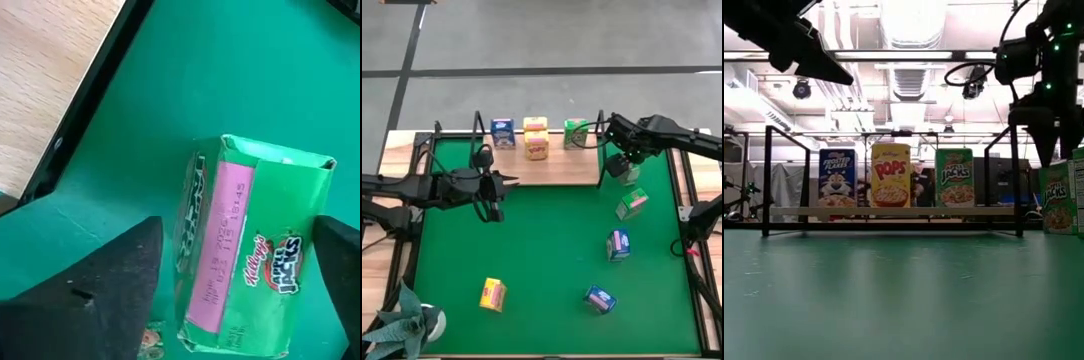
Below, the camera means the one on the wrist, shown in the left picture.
**Question:** The green box seen at (252,256): lateral and vertical shift needed to align the TCP, in millimeters? Roughly is fine. Return JSON. Use signs: + is right and up.
**Answer:** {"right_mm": 1, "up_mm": -3}

